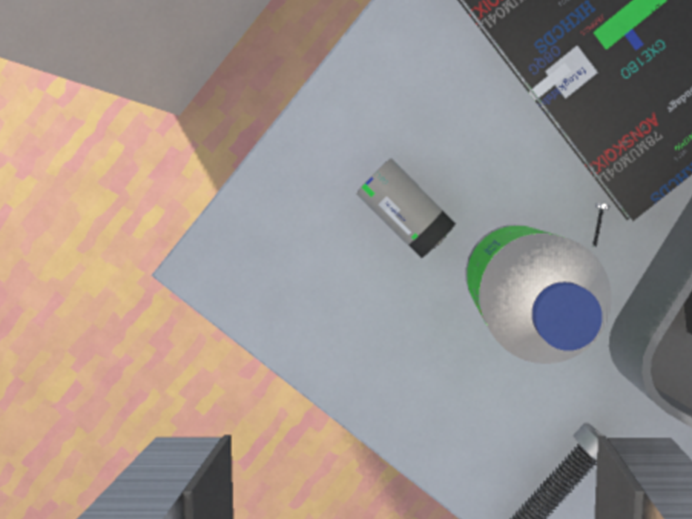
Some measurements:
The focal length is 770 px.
the book seen at 622,43 L/R of the jaws: right
in-plane offset from the tool axis to the bolt seen at 599,221 (inches): right by 4.9, up by 0.8
tool tip to the bolt seen at 553,489 (inches): 16.2
the bottle seen at 530,290 left/right from fingers (inches): right by 2.1
fingertips → the battery seen at 405,208 (inches): 14.3
tool-frame move to the spot at 519,220 (inches): right by 2.8, up by 0.8, forward by 15.5
shift to point the jaws at the spot at 531,168 (inches): right by 3.1, up by 2.2
